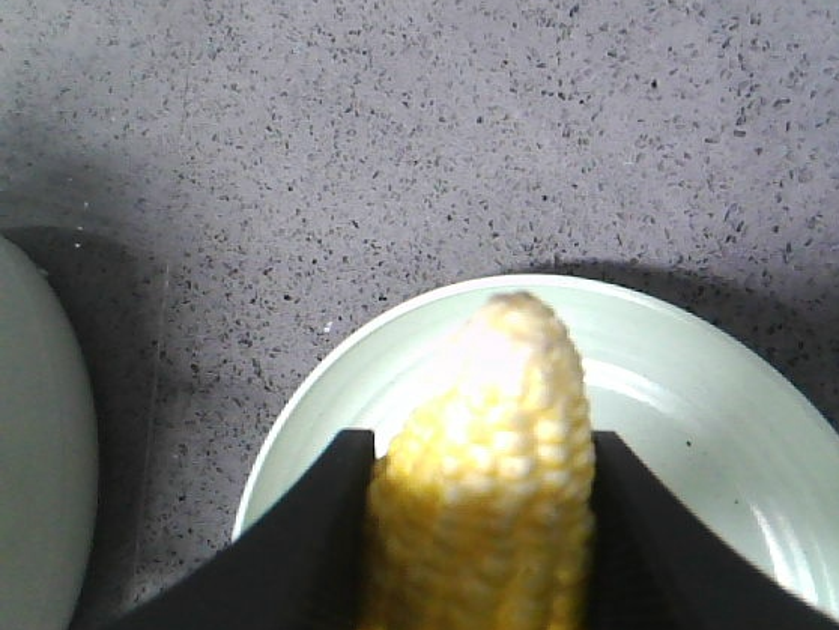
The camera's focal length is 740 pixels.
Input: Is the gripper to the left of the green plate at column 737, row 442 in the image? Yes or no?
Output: yes
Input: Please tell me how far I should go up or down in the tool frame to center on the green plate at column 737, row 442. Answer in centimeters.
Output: down: 3.3 centimeters
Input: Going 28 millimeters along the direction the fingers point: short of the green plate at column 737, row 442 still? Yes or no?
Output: yes
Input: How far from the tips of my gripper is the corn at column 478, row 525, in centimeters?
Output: 2.6 centimeters
